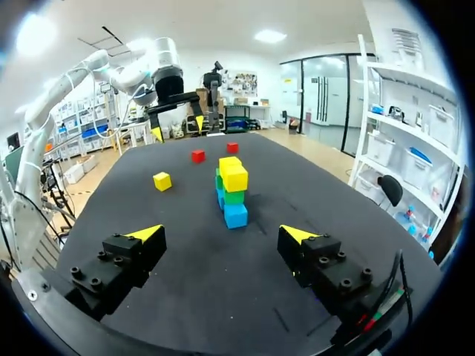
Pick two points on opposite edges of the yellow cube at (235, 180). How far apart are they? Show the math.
True span ≈ 3.7 cm
Endpoints: (233, 166), (237, 191)
Span in the image = √((237 − 233)² + (191 − 166)²) = 25 px
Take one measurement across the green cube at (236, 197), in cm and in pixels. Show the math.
True span ≈ 3.1 cm
Endpoints: (224, 196), (243, 198)
Span in the image = √((243 − 224)² + (198 − 196)²) = 19 px
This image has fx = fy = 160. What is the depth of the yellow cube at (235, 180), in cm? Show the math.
Distance = focal length × true span / span in the image = 160 × 3.7 / 25 = 23.7 cm
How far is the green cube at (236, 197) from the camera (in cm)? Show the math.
Distance = focal length × true span / span in the image = 160 × 3.1 / 19 = 26.1 cm
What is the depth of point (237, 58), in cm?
371.2
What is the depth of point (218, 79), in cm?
227.0
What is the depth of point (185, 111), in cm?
396.9
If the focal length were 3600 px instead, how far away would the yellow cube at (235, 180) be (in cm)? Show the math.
Distance = focal length × true span / span in the image = 3600 × 3.7 / 25 = 532.8 cm
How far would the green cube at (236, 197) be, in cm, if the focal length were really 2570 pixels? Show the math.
Distance = focal length × true span / span in the image = 2570 × 3.1 / 19 = 419.3 cm
